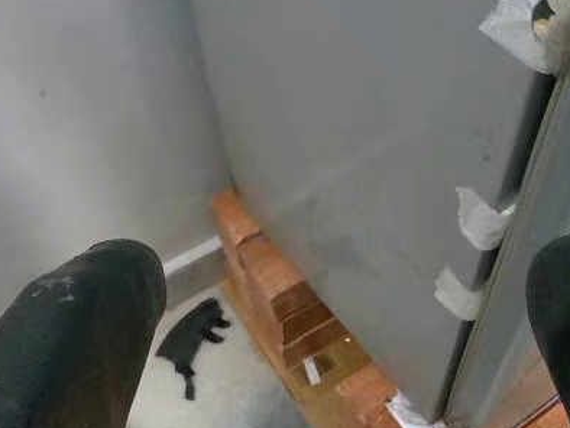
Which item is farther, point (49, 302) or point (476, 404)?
point (476, 404)

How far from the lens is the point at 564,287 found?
0.087 meters

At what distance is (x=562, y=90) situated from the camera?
0.772 ft

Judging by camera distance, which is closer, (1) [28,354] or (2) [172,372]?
(1) [28,354]

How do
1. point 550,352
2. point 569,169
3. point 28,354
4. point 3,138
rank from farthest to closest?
point 3,138 → point 569,169 → point 550,352 → point 28,354

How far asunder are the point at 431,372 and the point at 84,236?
52.5 cm

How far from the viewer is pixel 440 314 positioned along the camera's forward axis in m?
0.430

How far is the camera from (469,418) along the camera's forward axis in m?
0.483

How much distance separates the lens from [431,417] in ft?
1.816

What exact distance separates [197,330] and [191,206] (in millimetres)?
204

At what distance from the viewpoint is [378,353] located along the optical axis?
23.70 inches

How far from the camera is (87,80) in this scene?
67.3cm

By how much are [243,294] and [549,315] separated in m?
0.827

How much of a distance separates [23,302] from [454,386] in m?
0.465

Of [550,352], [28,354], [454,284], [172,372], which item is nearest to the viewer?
[28,354]

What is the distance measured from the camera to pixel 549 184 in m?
0.270

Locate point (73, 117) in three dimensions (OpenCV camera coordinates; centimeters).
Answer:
(-24.4, -11.0, 69.6)

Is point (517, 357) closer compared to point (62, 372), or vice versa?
point (62, 372)

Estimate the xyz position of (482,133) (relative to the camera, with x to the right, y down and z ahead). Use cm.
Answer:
(9.8, -4.0, 29.1)

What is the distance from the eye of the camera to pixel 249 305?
35.38 inches

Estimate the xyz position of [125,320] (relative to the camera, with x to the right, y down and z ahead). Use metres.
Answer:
(-0.023, 0.015, 0.084)

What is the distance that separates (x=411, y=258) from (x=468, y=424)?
171 millimetres

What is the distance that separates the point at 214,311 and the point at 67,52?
469mm
